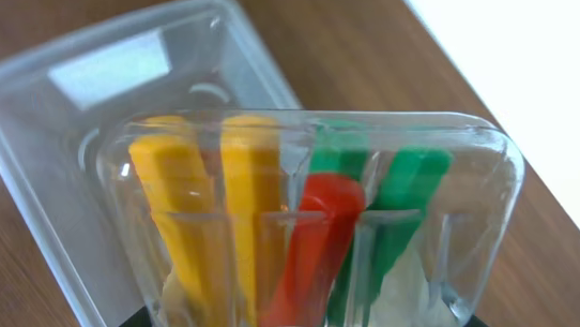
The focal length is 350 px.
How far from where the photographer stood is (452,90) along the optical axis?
0.422 metres

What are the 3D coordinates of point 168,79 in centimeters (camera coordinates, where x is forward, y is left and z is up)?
(35.0, 12.1, 8.3)

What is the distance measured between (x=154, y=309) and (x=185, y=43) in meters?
0.278

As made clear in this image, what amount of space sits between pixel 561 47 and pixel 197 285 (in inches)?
15.92

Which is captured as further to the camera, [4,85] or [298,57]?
[298,57]

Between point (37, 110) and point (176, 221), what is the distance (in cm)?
25.7

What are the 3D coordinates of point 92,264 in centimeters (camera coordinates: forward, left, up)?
(30.2, 17.0, -8.7)

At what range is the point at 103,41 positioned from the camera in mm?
251

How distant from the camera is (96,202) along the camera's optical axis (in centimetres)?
31.3

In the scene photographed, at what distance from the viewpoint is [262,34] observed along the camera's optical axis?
385mm

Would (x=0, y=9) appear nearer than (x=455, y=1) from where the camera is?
Yes

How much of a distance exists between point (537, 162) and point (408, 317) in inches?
17.78

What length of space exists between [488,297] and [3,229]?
473mm

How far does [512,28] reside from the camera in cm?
35.3

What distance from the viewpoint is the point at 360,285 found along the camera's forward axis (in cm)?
6.8

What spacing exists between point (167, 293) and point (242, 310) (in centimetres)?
1.6

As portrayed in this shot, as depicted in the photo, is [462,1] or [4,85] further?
[462,1]

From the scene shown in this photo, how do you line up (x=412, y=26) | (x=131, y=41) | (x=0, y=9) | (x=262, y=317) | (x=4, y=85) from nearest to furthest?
(x=262, y=317) < (x=4, y=85) < (x=131, y=41) < (x=0, y=9) < (x=412, y=26)

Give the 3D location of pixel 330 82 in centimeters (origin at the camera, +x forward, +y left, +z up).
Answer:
(38.9, -4.5, 9.1)

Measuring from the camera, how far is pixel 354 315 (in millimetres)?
69

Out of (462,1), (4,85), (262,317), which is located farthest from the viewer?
(462,1)

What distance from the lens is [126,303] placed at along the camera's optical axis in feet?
0.986

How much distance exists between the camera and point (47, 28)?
0.338 m
